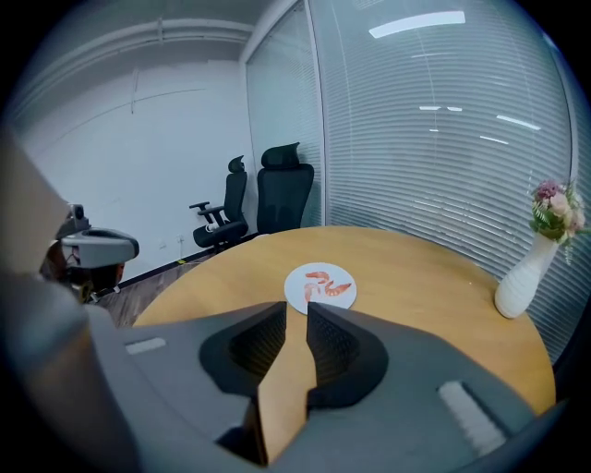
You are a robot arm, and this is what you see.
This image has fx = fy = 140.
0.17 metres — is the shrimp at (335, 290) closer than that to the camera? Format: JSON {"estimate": false}
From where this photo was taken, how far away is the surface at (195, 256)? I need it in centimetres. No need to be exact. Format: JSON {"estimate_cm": 159}
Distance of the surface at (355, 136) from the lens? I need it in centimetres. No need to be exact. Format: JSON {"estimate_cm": 54}
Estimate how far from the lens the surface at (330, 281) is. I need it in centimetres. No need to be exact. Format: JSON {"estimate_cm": 29}
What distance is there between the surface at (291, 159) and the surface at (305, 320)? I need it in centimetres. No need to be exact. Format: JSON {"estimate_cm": 84}
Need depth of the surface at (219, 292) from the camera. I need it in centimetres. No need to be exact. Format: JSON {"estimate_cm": 28}
